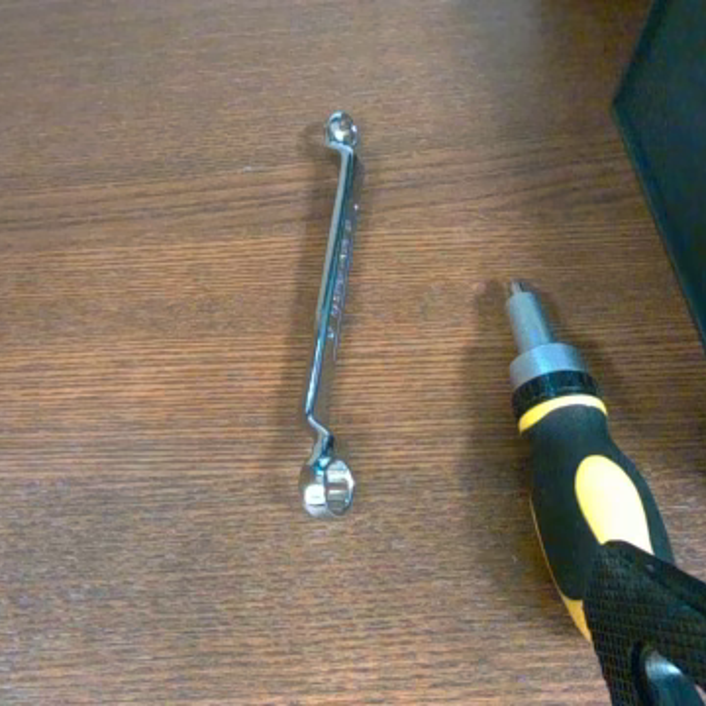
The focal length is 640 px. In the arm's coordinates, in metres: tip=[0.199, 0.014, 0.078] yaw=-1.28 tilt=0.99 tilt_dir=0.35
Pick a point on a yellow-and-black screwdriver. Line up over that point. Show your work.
Yellow-and-black screwdriver: at (593, 503)
Where the gripper would land: (316, 647)
Offset right in the image ≈ 0.072 m
Offset up in the image ≈ 0.031 m
Image right, in the arm's axes = (cos(yaw), sin(yaw)) = (cos(-1.28), sin(-1.28)) = (0.287, -0.958)
Image up, in the arm's axes = (-sin(yaw), cos(yaw)) = (0.958, 0.287)
Move = offset right · image right + offset up · image up = 0.072 · (0.287, -0.958) + 0.031 · (0.958, 0.287) = (0.050, -0.060) m
Goal = tip + move = (0.199, 0.014) + (0.050, -0.060) = (0.249, -0.046) m
Length of the move = √(0.050² + (-0.060)²) = 0.078 m
Lined up before the move (within 0.02 m)? 0.078 ≥ 0.02, so no
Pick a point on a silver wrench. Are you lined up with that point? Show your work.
Silver wrench: at (326, 483)
Where the gripper would land: (316, 647)
Offset right in the image ≈ 0.003 m
Offset up in the image ≈ 0.046 m
Image right, in the arm's axes = (cos(yaw), sin(yaw)) = (cos(-1.28), sin(-1.28)) = (0.287, -0.958)
Image up, in the arm's axes = (-sin(yaw), cos(yaw)) = (0.958, 0.287)
Move = offset right · image right + offset up · image up = 0.003 · (0.287, -0.958) + 0.046 · (0.958, 0.287) = (0.045, 0.010) m
Goal = tip + move = (0.199, 0.014) + (0.045, 0.010) = (0.244, 0.024) m
Length of the move = √(0.045² + 0.010²) = 0.046 m
Lined up (within 0.02 m)? 0.046 ≥ 0.02, so no
